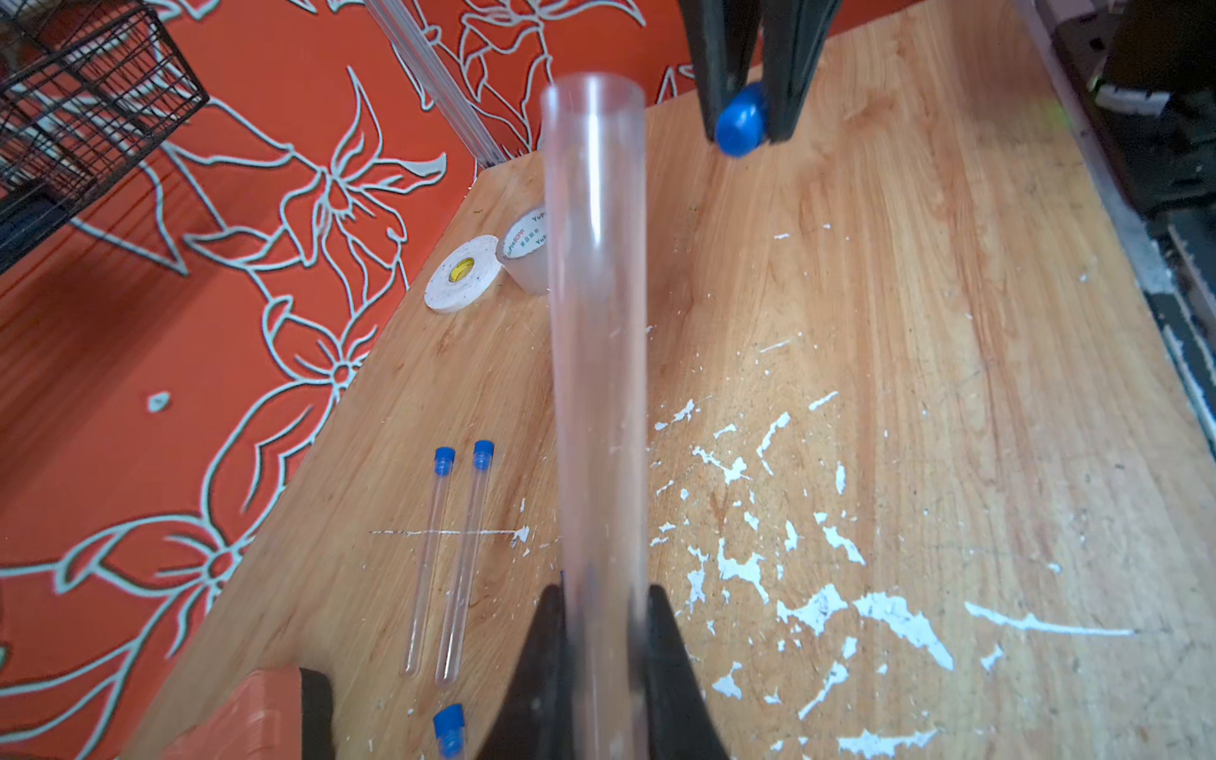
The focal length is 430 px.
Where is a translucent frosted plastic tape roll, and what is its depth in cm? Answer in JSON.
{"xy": [521, 251], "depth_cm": 45.3}
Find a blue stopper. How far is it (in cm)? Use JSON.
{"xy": [741, 128], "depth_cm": 12.4}
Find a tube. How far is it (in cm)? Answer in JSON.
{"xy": [483, 449], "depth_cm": 35.6}
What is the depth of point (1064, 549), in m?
0.179
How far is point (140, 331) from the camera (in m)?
0.422
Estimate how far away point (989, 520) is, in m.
0.195
